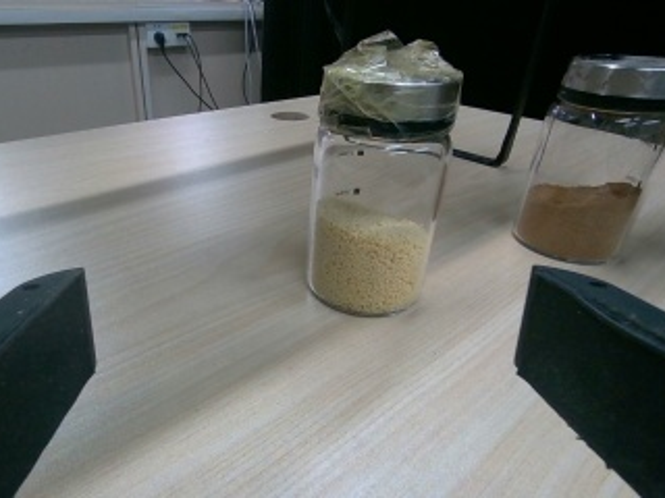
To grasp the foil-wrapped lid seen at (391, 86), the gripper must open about 5 cm.
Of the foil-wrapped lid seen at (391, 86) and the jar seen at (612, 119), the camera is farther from the jar.
